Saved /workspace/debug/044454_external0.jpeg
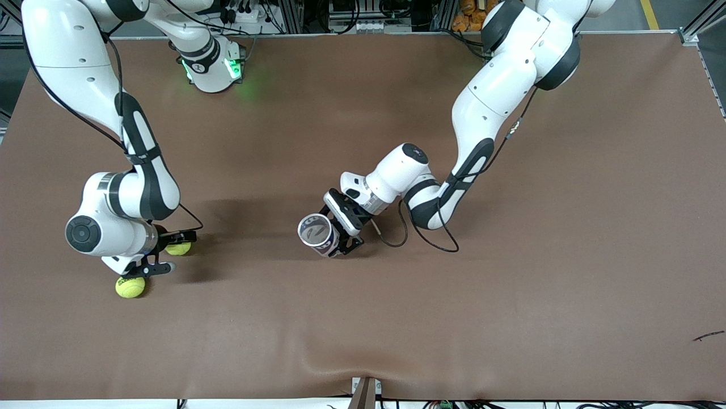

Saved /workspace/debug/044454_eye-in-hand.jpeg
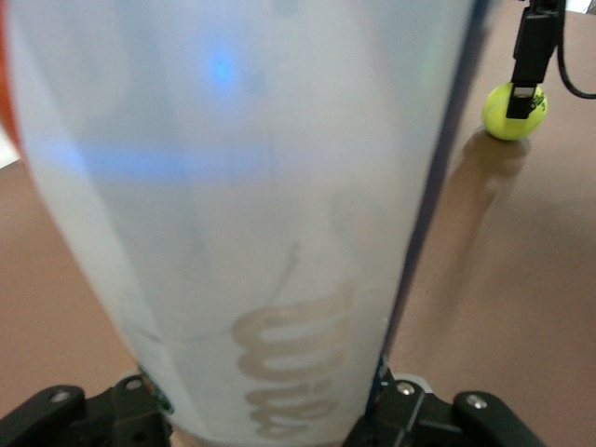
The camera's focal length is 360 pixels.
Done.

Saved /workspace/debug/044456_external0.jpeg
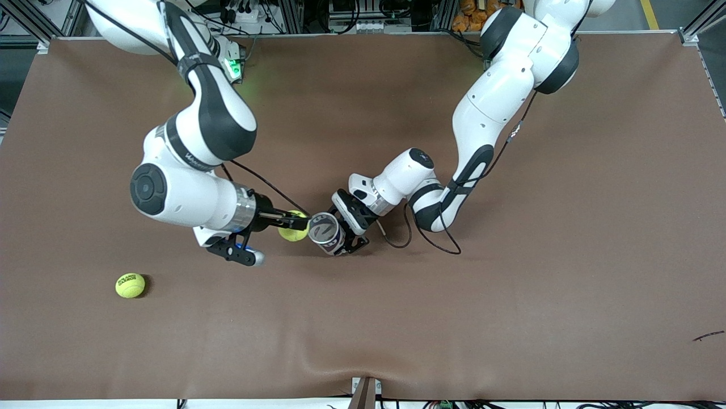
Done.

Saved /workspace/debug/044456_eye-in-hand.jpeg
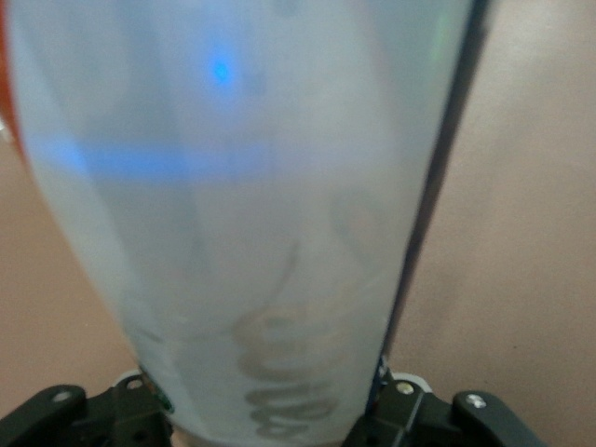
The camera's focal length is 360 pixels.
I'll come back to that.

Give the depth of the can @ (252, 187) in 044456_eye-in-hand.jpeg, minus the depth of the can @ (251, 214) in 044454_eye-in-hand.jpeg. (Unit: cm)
-3.4 cm

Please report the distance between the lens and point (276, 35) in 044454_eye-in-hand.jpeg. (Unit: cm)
Approx. 12.9 cm

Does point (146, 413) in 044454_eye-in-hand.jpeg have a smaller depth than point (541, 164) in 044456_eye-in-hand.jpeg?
Yes

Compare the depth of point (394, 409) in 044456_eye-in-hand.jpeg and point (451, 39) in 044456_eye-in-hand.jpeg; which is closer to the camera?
Point (394, 409) in 044456_eye-in-hand.jpeg

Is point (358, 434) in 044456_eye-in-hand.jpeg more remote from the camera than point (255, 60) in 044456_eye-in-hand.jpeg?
No

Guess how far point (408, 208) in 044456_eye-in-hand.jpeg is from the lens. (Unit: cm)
Approx. 25.0 cm

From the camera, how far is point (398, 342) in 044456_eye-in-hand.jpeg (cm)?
Approx. 21.8 cm

